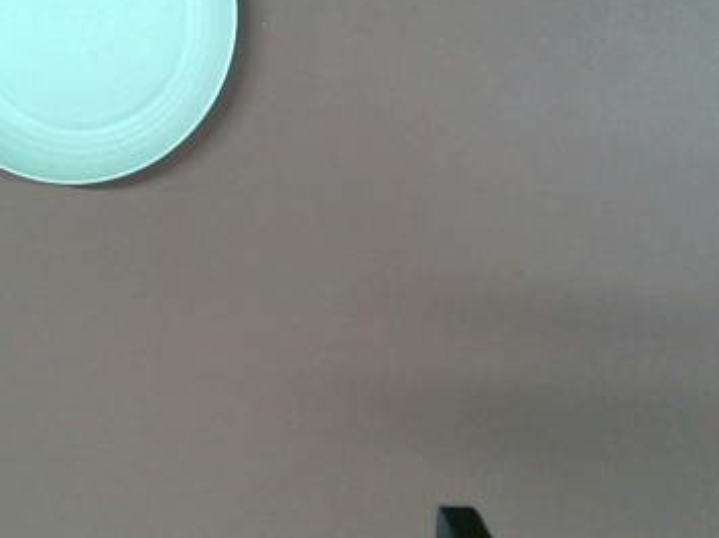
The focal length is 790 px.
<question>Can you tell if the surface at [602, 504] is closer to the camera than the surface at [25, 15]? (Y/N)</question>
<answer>N</answer>
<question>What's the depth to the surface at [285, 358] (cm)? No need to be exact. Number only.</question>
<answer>57</answer>
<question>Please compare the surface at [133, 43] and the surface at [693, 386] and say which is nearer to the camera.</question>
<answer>surface at [133, 43]</answer>
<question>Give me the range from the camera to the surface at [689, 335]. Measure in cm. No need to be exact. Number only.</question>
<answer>59</answer>
